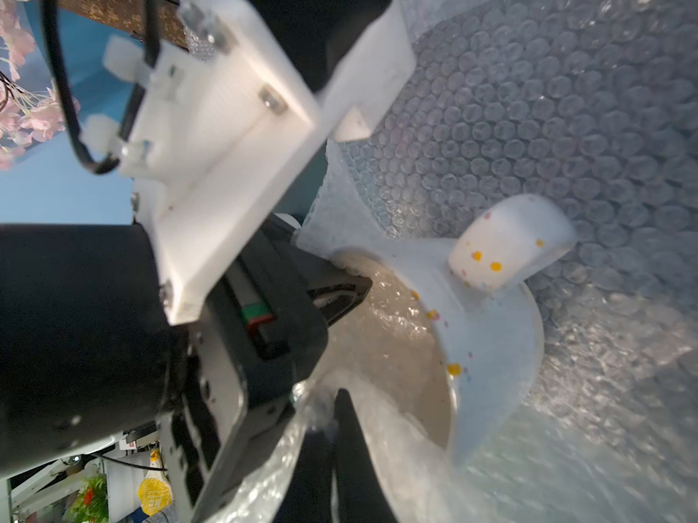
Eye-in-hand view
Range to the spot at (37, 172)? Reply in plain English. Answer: Roughly 46.6 cm.
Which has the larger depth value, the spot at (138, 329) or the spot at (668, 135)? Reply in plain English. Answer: The spot at (668, 135) sits farther back.
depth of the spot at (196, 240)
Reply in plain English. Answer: The depth is 6.2 cm.
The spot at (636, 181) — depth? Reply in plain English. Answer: Looks like 13.2 cm.
